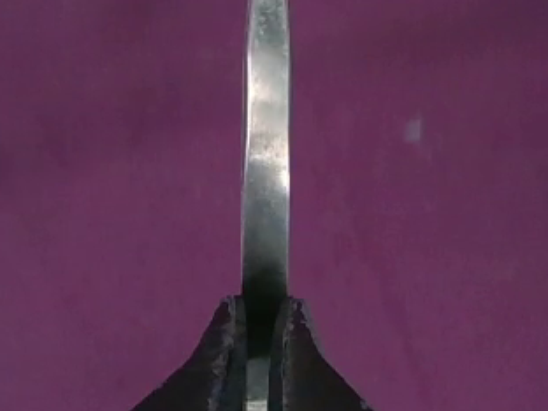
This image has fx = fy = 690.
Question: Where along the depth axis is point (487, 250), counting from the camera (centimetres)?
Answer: Depth: 26 centimetres.

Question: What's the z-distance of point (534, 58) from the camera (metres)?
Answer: The camera is 0.23 metres from point (534, 58).

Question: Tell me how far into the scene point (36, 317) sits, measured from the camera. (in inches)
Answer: 10 inches, roughly.

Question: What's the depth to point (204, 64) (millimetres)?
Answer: Maybe 228 millimetres.

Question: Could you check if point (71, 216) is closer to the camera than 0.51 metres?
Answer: yep

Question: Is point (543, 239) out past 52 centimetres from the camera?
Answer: nope

